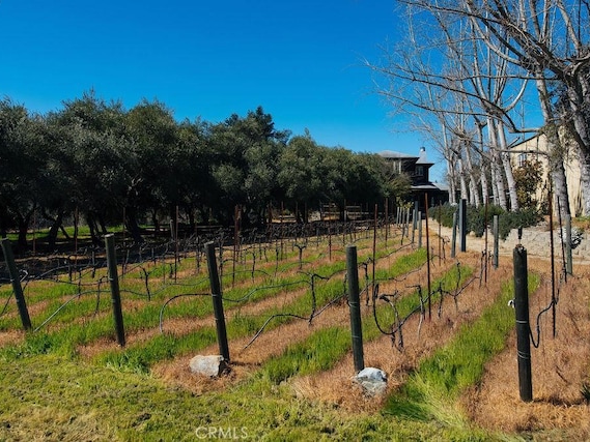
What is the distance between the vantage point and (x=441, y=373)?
11.2 feet

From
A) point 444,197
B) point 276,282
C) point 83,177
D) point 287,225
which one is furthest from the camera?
point 444,197

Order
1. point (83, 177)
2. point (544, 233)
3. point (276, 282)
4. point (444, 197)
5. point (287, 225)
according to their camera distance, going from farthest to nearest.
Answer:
point (444, 197), point (287, 225), point (83, 177), point (544, 233), point (276, 282)

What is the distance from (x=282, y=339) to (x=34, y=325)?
127 inches

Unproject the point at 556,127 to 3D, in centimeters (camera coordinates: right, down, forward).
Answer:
(903, -323, 1431)

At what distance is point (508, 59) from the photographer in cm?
1181

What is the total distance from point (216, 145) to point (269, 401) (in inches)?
931

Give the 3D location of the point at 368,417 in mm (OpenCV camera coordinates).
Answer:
(516, 1381, 2896)

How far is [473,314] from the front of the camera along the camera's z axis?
17.1ft

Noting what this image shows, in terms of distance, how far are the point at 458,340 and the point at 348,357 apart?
1.16 m

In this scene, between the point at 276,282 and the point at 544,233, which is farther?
the point at 544,233

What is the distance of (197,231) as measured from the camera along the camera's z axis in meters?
28.1

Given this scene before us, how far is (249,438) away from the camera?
2676mm

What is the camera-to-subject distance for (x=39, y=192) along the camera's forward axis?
14342mm

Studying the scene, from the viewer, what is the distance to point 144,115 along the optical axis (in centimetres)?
2078

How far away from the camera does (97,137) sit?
16840mm

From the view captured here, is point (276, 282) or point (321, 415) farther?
point (276, 282)

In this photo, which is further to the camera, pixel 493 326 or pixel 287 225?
pixel 287 225

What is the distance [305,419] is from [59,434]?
5.42 feet

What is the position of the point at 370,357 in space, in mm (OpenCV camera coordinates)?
(703, 1271, 3837)

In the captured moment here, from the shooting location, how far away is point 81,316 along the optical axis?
5759mm

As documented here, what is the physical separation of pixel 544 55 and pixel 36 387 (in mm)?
12547

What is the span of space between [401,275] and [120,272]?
7.17 metres
